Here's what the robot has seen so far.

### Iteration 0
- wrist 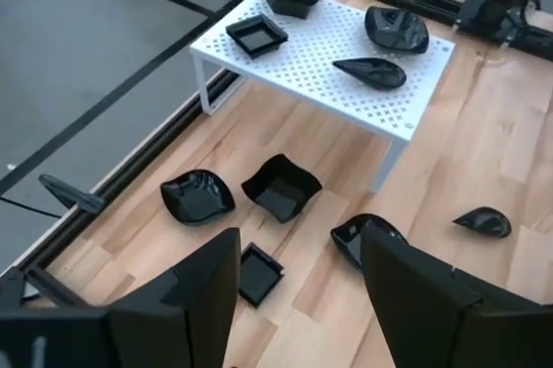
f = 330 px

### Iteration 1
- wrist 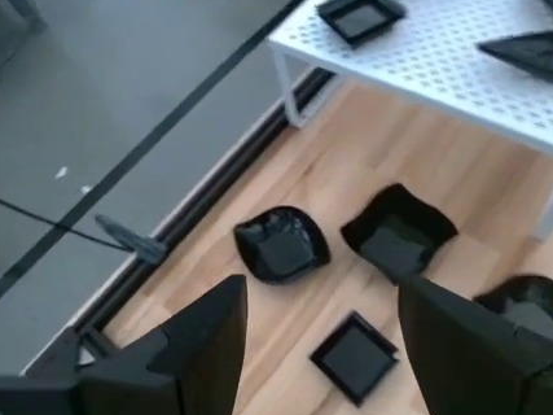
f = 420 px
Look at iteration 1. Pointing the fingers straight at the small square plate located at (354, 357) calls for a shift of 4.8 cm right and 18.6 cm down.

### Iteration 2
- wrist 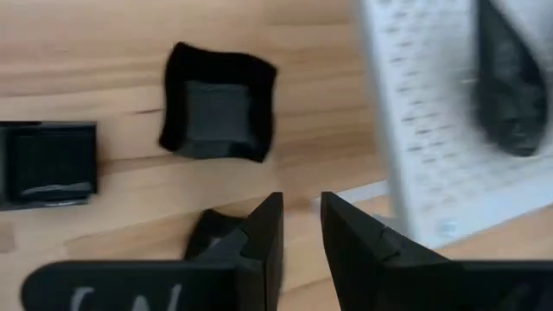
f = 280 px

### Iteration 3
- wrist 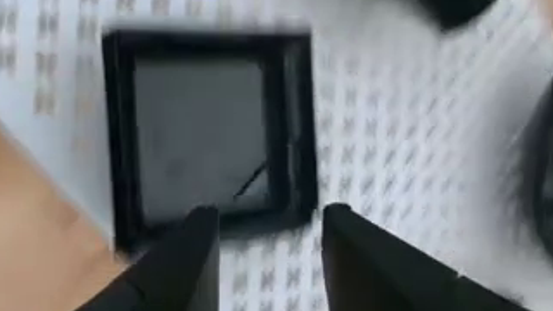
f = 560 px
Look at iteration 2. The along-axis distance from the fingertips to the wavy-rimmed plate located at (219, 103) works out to 15.8 cm.
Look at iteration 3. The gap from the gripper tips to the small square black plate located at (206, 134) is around 5.7 cm.
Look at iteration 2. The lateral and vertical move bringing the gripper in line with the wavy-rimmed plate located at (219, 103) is 6.5 cm left and 1.6 cm up.
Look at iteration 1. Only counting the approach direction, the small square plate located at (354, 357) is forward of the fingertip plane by 21.7 cm.
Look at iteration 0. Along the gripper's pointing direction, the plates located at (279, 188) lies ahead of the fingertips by 35.0 cm.
